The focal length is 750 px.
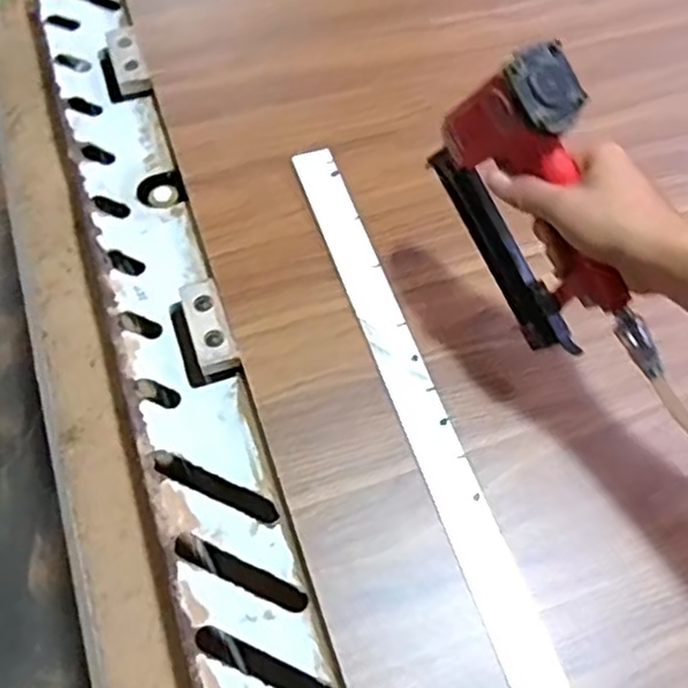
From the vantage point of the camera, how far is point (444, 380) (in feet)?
2.26

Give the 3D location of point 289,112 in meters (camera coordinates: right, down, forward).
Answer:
(-0.060, -0.267, 0.882)

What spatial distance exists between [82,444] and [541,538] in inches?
19.39

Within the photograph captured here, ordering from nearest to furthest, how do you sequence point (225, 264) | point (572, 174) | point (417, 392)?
point (572, 174) → point (417, 392) → point (225, 264)

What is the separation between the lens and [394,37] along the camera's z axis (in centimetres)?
97.0

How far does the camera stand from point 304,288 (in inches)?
29.37

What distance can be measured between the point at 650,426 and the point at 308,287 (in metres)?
0.35

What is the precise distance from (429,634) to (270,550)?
0.15m

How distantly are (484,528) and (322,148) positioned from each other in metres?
0.45

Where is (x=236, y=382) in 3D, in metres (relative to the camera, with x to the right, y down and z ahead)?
(-0.101, 0.037, 0.727)

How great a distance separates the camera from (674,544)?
636 millimetres

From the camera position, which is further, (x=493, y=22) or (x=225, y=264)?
(x=493, y=22)

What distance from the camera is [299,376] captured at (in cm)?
70.1

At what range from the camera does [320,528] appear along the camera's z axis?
2.070 ft

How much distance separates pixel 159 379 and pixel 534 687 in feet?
1.41

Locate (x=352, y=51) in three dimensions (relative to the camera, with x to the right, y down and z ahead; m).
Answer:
(0.013, -0.363, 0.946)

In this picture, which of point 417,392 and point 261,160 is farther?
point 261,160

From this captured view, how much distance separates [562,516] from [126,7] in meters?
0.82

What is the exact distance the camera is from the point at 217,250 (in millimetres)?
766

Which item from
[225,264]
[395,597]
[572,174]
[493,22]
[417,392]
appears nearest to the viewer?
[572,174]

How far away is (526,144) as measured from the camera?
0.53m

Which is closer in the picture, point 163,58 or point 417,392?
point 417,392

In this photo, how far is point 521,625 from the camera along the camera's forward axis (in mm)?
580
